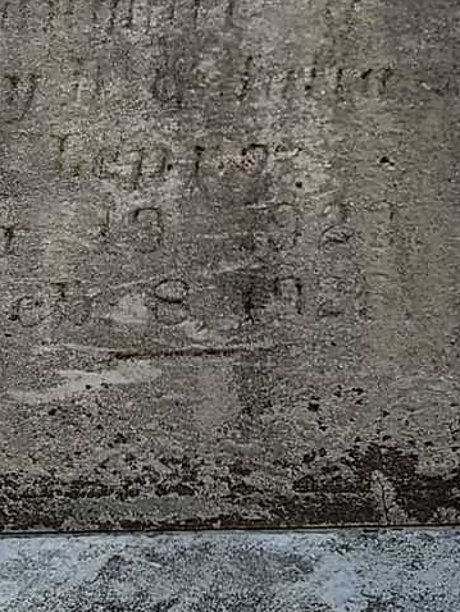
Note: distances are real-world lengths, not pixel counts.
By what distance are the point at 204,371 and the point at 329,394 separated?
21 cm

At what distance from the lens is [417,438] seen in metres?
2.22

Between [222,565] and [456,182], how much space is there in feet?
2.30

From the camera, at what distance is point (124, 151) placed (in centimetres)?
205

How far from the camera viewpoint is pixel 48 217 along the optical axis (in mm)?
2080

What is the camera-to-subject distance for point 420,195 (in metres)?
2.08

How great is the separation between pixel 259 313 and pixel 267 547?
38cm

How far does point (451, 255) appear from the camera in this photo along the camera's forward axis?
2.11 meters

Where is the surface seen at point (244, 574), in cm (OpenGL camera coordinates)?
(2, -41, -211)

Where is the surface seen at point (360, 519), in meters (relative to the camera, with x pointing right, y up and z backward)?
(0.21, -0.35, -2.26)

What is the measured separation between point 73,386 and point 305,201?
478 millimetres

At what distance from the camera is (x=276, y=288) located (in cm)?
214

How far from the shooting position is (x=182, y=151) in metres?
2.06

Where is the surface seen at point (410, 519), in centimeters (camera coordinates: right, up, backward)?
(30, -35, -226)

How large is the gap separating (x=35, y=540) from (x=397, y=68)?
958mm

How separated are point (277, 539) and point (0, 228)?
0.68 m

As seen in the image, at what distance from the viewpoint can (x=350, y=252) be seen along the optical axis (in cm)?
212

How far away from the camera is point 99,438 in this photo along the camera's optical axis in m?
2.20
